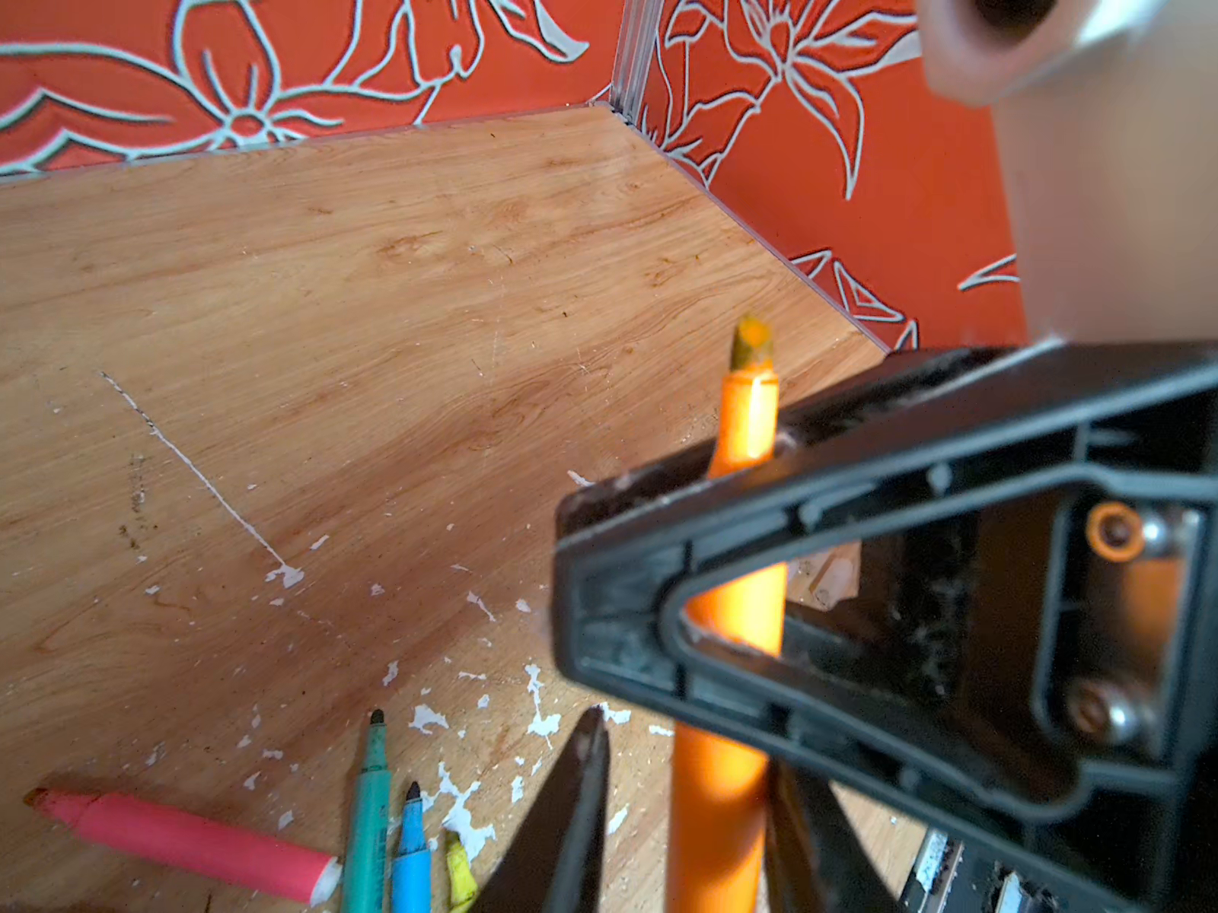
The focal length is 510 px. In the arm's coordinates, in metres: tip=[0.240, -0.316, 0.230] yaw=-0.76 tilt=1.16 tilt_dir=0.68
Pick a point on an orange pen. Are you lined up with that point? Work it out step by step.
Orange pen: pixel (717, 796)
Going straight down, the gripper lands at: (672, 735)
Error right in the image ≈ 0.005 m
Error up in the image ≈ -0.010 m
Image right, in the arm's axes = (cos(yaw), sin(yaw)) = (cos(-0.76), sin(-0.76)) = (0.725, -0.689)
Image up, in the arm's axes = (-sin(yaw), cos(yaw)) = (0.689, 0.725)
Move = error right · image right + error up · image up = 0.005 · (0.725, -0.689) + (-0.010) · (0.689, 0.725) = (-0.003, -0.011) m
Goal = tip + move = (0.240, -0.316) + (-0.003, -0.011) = (0.237, -0.327) m
Distance to move = √((-0.003)² + (-0.011)²) = 0.011 m
Lined up (within 0.02 m)? 0.011 < 0.02, so yes
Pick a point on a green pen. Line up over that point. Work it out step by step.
Green pen: pixel (371, 796)
Going straight down, the gripper lands at: (672, 735)
Error right in the image ≈ -0.081 m
Error up in the image ≈ 0.008 m (as if seen from straight overhead; perspective puts the point's pixel below the landing spot)
Image right, in the arm's axes = (cos(yaw), sin(yaw)) = (cos(-0.76), sin(-0.76)) = (0.725, -0.689)
Image up, in the arm's axes = (-sin(yaw), cos(yaw)) = (0.689, 0.725)
Move = error right · image right + error up · image up = -0.081 · (0.725, -0.689) + 0.008 · (0.689, 0.725) = (-0.053, 0.062) m
Goal = tip + move = (0.240, -0.316) + (-0.053, 0.062) = (0.187, -0.254) m
Distance to move = √((-0.053)² + 0.062²) = 0.082 m
Already lined up (within 0.02 m)? 0.082 ≥ 0.02, so no
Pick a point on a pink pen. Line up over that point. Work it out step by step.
Pink pen: pixel (164, 835)
Going straight down, the gripper lands at: (672, 735)
Error right in the image ≈ -0.154 m
Error up in the image ≈ -0.005 m
Image right, in the arm's axes = (cos(yaw), sin(yaw)) = (cos(-0.76), sin(-0.76)) = (0.725, -0.689)
Image up, in the arm's axes = (-sin(yaw), cos(yaw)) = (0.689, 0.725)
Move = error right · image right + error up · image up = -0.154 · (0.725, -0.689) + (-0.005) · (0.689, 0.725) = (-0.115, 0.102) m
Goal = tip + move = (0.240, -0.316) + (-0.115, 0.102) = (0.125, -0.214) m
Distance to move = √((-0.115)² + 0.102²) = 0.154 m
Already lined up (within 0.02 m)? 0.154 ≥ 0.02, so no
